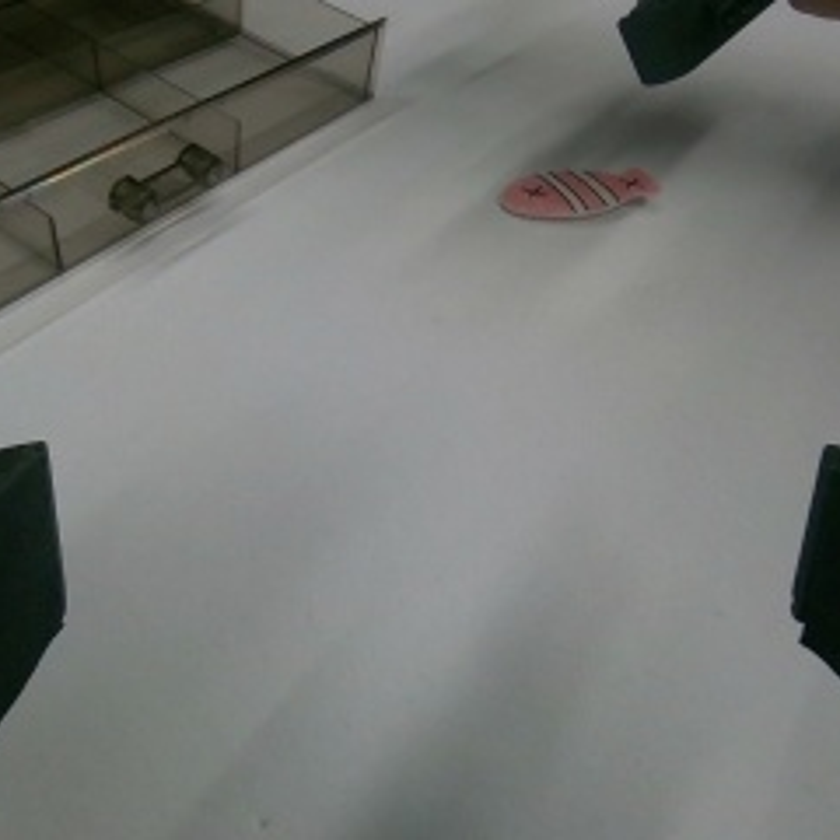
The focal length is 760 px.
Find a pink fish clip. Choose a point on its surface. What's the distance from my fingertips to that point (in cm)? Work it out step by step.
Where the fingertips would meet: pixel (425, 470), depth ≈ 11.4 cm
Pink fish clip: pixel (565, 194), depth ≈ 25.7 cm
Ahead = object depth - fingertip depth = 25.7 - 11.4 = 14.3 cm
Right of the fingertips ≈ 6.0 cm
Down from the fingertips ≈ -8.4 cm
Total distance = √(ahead² + right² + down²) = √(14.3² + 6.0² + (-8.4)²) = 17.6 cm
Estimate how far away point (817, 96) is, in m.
0.34
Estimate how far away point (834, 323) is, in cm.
23.6
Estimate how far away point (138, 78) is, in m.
0.28
